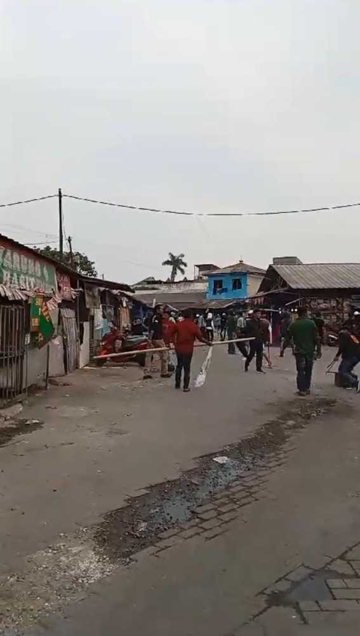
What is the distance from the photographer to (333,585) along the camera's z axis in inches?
134

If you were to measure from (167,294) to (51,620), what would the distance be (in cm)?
5097

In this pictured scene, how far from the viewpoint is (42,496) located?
4938 mm

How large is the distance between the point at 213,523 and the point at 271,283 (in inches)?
1344

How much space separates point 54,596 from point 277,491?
2.59m

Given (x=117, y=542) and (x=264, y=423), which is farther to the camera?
(x=264, y=423)

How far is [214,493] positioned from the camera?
5.15 metres

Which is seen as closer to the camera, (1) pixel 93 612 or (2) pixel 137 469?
(1) pixel 93 612

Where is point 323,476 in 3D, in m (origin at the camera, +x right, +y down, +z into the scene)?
(1.53, 1.69, 5.62)

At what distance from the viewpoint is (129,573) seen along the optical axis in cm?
353

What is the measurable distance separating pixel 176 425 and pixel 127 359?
985 centimetres

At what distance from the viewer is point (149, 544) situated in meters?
4.01

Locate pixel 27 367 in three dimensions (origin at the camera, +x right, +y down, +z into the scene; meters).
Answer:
(-2.91, 0.94, 10.05)

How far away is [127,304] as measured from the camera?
84.4 feet

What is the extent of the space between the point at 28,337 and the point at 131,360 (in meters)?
8.07

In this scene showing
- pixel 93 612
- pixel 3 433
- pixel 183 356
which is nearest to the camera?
pixel 93 612

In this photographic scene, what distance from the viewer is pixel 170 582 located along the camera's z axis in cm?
339

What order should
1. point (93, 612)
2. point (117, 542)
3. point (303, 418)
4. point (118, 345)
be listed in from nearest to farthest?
point (93, 612) → point (117, 542) → point (303, 418) → point (118, 345)

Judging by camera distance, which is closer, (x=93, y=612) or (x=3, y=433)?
(x=93, y=612)

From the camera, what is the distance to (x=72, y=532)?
4.18 m

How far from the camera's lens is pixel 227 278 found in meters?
52.5

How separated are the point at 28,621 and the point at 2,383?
249 inches

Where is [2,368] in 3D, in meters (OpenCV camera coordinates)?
(-3.04, 0.86, 9.02)
